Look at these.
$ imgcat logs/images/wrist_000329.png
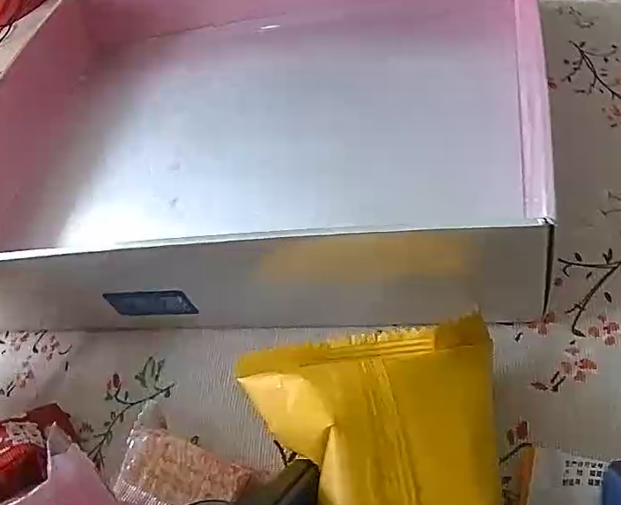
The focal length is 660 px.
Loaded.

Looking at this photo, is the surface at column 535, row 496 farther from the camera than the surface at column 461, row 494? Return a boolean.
true

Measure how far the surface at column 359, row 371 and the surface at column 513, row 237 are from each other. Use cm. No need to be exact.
about 5 centimetres

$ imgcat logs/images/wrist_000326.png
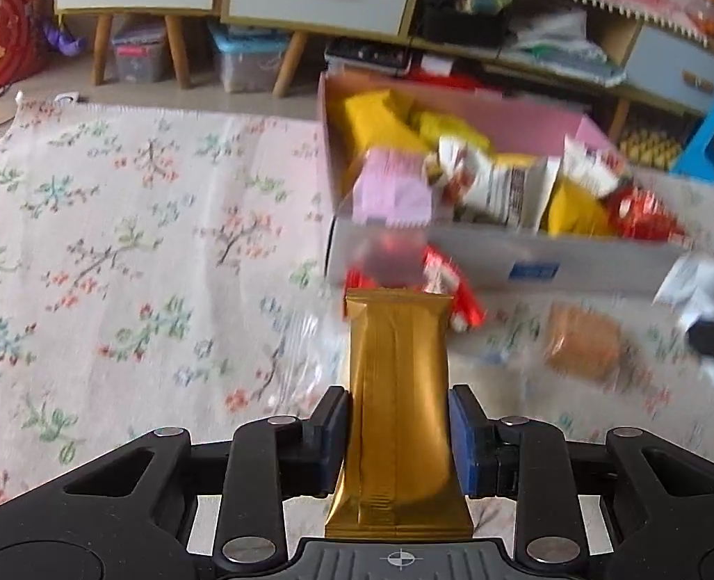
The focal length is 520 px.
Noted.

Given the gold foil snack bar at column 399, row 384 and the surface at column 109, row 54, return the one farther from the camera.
the surface at column 109, row 54

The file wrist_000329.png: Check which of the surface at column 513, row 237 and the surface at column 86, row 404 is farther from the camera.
the surface at column 86, row 404

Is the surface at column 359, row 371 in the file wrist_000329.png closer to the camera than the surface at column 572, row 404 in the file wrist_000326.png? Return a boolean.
true

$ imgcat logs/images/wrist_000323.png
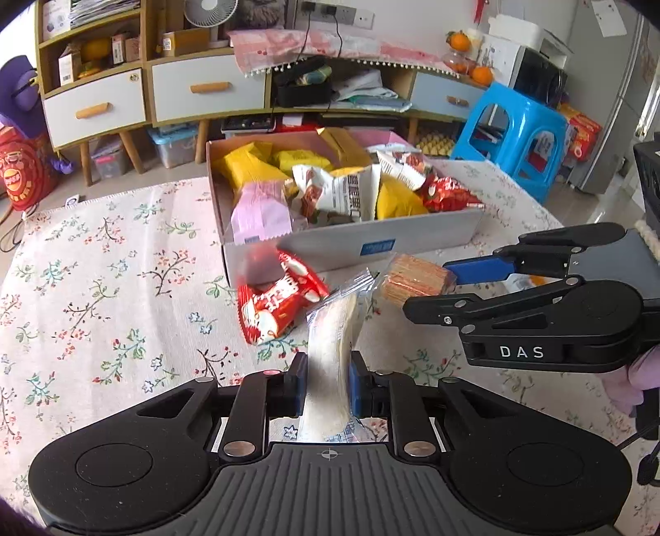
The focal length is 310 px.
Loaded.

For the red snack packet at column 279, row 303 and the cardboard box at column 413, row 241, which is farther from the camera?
the cardboard box

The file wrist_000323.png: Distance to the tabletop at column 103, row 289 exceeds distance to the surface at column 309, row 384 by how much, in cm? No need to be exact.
about 8 centimetres

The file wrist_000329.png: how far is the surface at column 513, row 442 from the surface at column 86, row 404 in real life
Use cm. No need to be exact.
about 14 centimetres

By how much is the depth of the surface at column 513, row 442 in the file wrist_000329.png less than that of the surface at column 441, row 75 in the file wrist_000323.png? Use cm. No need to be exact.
77 centimetres

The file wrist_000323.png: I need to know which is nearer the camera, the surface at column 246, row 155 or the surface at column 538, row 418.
the surface at column 538, row 418

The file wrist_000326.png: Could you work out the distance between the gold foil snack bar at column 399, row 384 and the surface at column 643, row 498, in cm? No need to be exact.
about 8 centimetres

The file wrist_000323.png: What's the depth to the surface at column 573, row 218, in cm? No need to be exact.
about 125 centimetres

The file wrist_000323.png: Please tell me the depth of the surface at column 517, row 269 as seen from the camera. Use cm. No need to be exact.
about 18 centimetres

